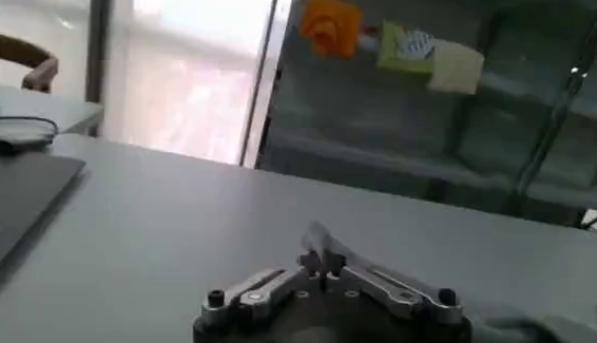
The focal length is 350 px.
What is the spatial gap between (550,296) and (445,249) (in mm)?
132

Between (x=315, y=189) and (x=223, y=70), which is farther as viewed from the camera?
(x=223, y=70)

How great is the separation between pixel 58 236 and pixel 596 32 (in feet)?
4.847

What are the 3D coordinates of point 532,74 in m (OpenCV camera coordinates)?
(0.883, -0.367, 1.304)

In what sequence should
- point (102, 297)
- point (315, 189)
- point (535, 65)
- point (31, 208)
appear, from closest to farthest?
1. point (102, 297)
2. point (31, 208)
3. point (315, 189)
4. point (535, 65)

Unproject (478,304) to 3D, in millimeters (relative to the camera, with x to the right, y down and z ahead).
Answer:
(195, 144, 372)

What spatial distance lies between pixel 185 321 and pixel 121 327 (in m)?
0.041

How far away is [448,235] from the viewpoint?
537 mm

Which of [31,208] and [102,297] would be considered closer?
[102,297]

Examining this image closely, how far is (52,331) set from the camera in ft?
0.708

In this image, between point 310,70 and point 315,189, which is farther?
point 310,70

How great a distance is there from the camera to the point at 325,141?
118.5cm

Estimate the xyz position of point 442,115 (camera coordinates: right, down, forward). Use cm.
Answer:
(66.9, -25.9, 161.1)

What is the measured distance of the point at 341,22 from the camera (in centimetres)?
103.5

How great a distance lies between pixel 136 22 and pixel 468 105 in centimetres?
151.3

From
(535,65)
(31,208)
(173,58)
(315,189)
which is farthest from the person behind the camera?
(173,58)

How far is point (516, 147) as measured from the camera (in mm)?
1678

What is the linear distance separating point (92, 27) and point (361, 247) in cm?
157.5

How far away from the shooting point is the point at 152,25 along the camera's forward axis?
1509 millimetres

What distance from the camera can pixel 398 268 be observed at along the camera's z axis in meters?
0.402

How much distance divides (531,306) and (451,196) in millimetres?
1311

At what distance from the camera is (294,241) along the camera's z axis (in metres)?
0.401

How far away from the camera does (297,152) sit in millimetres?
1526
